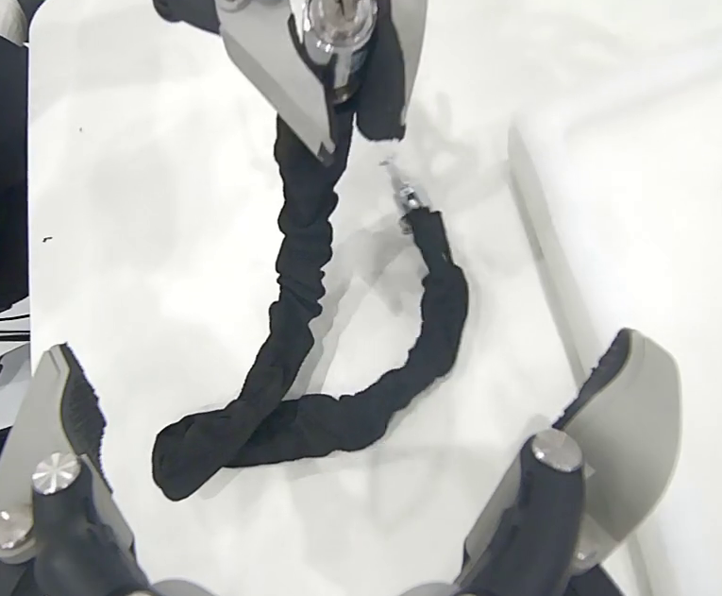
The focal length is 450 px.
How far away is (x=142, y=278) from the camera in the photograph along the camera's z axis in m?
0.319

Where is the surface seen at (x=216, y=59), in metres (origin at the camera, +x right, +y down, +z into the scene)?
(-0.115, -0.186, 0.348)

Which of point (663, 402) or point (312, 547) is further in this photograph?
point (312, 547)

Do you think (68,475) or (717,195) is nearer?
(68,475)

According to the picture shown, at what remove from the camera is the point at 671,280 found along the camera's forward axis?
19.4cm

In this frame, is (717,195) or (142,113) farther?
(142,113)

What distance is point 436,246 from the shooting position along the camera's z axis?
25.1 centimetres

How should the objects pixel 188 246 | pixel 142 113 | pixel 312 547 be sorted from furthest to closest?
1. pixel 142 113
2. pixel 188 246
3. pixel 312 547

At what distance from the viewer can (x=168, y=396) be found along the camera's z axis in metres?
0.289

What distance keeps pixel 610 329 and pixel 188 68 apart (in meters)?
0.352

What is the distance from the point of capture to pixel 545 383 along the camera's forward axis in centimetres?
23.0

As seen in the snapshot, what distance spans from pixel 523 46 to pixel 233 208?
20.8 cm

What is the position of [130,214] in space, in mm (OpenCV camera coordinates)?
(-181, -64, 337)

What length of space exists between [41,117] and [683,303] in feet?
1.672

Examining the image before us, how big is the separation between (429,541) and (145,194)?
0.309 m

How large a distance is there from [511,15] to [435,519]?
0.972 feet

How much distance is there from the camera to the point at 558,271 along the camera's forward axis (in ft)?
0.682

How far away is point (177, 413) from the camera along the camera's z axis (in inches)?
11.18

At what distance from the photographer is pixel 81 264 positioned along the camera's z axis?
1.114ft

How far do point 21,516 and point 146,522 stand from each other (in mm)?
237

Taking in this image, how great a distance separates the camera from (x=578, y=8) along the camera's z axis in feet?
0.898

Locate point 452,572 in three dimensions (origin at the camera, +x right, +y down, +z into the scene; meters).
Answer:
(0.045, 0.138, 0.220)

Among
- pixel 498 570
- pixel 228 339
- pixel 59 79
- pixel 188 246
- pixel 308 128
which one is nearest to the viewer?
pixel 498 570
